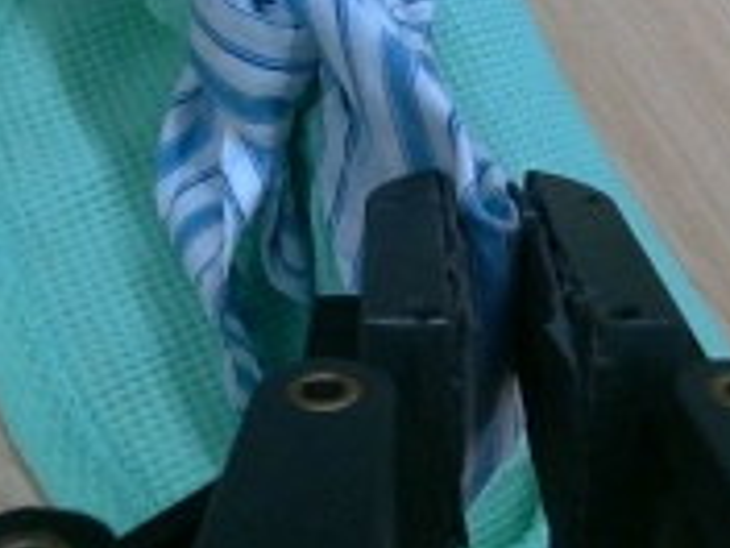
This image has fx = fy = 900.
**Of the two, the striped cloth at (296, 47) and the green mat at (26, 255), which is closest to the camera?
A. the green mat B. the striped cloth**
B

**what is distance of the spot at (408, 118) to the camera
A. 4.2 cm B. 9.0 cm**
B

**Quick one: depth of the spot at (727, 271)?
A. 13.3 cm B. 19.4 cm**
B

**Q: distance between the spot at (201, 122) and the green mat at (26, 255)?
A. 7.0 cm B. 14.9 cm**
A

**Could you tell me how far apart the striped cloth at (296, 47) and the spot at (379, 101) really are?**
1.4 cm

